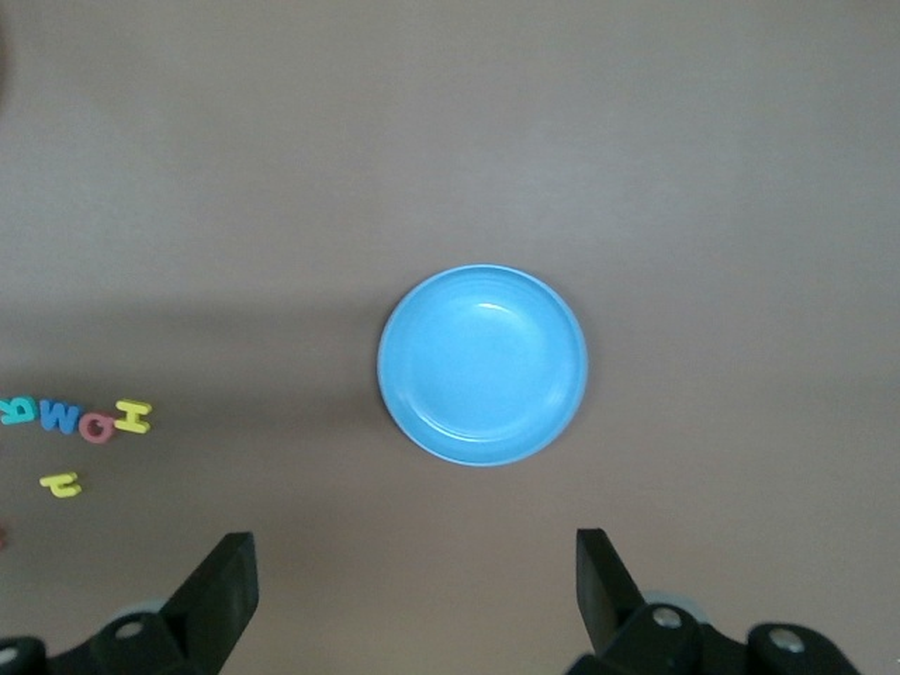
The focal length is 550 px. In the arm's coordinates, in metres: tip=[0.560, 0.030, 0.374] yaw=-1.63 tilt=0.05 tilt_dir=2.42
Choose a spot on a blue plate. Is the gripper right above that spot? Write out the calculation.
Blue plate: at (483, 355)
Where the gripper would land: (451, 339)
Error right in the image ≈ 0.031 m
Error up in the image ≈ -0.016 m
Image right, in the arm's axes = (cos(yaw), sin(yaw)) = (cos(-1.63), sin(-1.63)) = (-0.059, -0.998)
Image up, in the arm's axes = (-sin(yaw), cos(yaw)) = (0.998, -0.059)
Move = error right * image right + error up * image up = 0.031 * (-0.059, -0.998) + (-0.016) * (0.998, -0.059) = (-0.018, -0.030) m
New position = tip + move = (0.560, 0.030) + (-0.018, -0.030) = (0.542, 0.000) m
Distance to move = sqrt((-0.018)^2 + (-0.030)^2) = 0.035 m
Lined up (within 0.02 m)? 0.035 >= 0.02, so no
